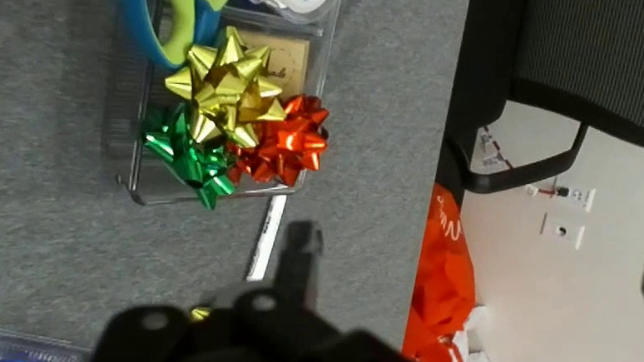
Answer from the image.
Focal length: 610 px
Prompt: Determine the additional camera distance of the spot at (212, 281) over the spot at (40, 107). Report lengths in cm. Reply in plain English.
Response: Seen from the camera, the spot at (212, 281) lies further off than the spot at (40, 107) by about 12.8 cm.

Prompt: How far away does the spot at (493, 2) sit from the point where this was shot in cm? Reply in plain English.
Response: The range from the camera to the spot at (493, 2) is 111.1 cm.

Prompt: how far is it the spot at (527, 82) to the spot at (493, 2)
Report lengths in cm. Reply in plain English.
Response: The spot at (527, 82) and the spot at (493, 2) sit about 19.6 cm from each other.

Prompt: How far is the spot at (527, 82) from where the picture was taken in cm? Reply in plain English.
Response: The spot at (527, 82) is at a depth of 121.4 cm.

Prompt: What's the distance from my viewpoint to the spot at (532, 348) in cm? Reply in plain English.
Response: The spot at (532, 348) has a depth from the camera of 197.7 cm.

